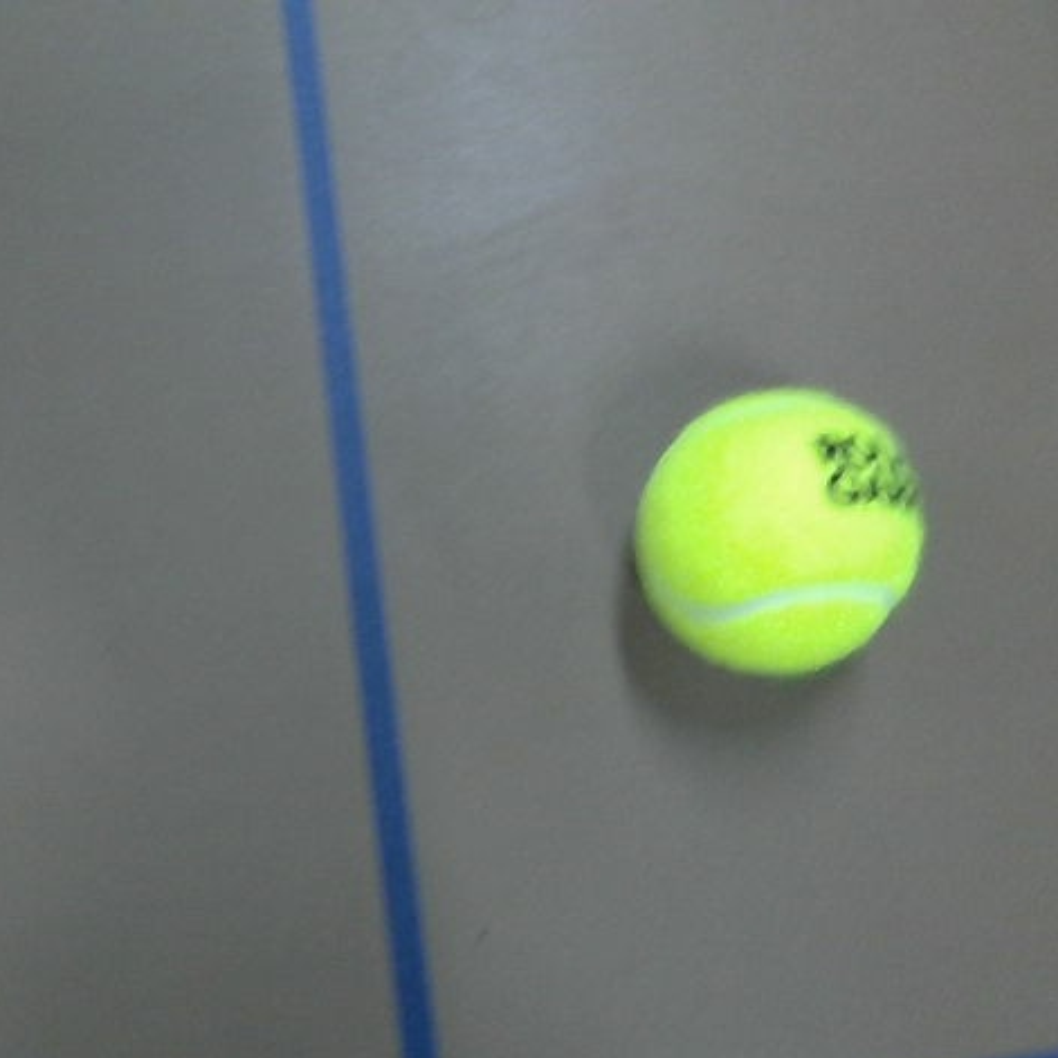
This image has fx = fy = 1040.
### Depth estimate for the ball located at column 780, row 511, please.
The camera is 0.230 metres from the ball located at column 780, row 511.

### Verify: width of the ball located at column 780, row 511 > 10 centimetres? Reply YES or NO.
NO

